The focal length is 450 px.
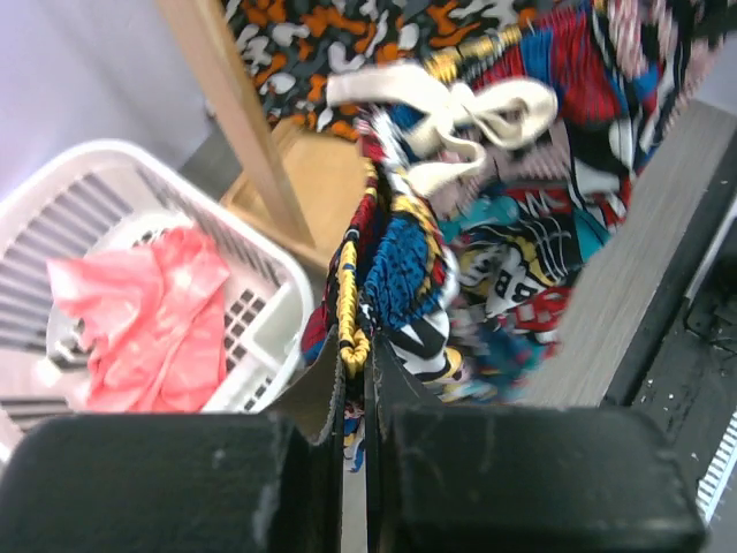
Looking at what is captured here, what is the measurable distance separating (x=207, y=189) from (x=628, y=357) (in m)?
0.658

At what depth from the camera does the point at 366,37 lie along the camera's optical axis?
0.604 m

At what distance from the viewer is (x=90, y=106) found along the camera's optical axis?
55.8 cm

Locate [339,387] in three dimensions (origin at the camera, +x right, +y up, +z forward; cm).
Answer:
(-0.6, -2.3, 9.4)

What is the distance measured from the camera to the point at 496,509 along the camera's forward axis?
3.0cm

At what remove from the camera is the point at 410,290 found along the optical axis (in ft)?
0.488

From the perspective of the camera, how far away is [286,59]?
0.691 m

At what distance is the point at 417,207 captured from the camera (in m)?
0.156

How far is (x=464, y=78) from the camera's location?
206mm

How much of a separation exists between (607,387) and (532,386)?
0.314 ft

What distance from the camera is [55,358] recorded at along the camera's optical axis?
59.0cm

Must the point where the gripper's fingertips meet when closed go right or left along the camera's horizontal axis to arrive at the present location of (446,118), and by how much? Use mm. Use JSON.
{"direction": "right", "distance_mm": 37}

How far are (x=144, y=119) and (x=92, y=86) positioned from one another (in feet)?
0.295

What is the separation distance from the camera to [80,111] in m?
0.550

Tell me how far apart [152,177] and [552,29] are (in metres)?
0.509

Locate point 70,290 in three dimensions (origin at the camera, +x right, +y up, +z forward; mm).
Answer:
(-340, -13, 509)

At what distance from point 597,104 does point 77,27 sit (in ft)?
1.801

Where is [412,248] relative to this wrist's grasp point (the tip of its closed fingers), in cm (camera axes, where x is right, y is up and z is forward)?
(1.8, 2.8, 0.0)

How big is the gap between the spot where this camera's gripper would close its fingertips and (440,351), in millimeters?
31

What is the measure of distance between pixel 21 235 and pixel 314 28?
478 mm

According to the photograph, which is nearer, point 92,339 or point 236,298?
point 92,339

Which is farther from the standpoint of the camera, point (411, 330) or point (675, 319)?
point (675, 319)

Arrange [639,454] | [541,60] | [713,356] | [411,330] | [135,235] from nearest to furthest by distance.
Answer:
1. [639,454]
2. [411,330]
3. [541,60]
4. [713,356]
5. [135,235]

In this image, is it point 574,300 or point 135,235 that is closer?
point 574,300

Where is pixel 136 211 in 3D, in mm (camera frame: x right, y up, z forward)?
(-344, 100, 662)

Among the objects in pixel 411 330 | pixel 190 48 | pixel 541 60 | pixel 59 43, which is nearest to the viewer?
pixel 411 330

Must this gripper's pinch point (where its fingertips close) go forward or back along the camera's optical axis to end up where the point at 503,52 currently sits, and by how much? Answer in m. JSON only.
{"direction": "forward", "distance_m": 0.055}
